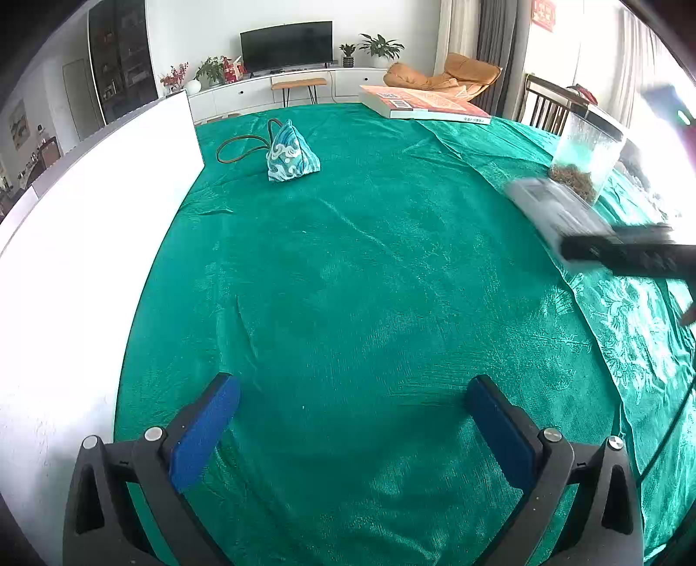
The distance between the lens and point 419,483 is 0.086 m.
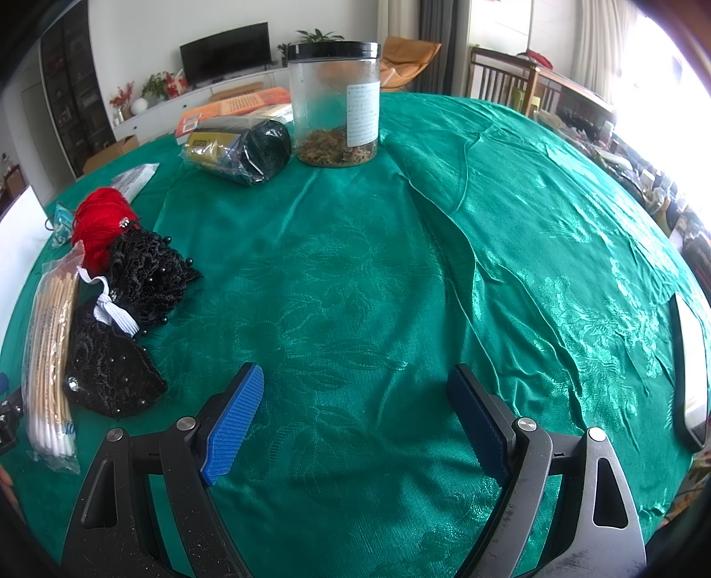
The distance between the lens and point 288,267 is 0.159 m.
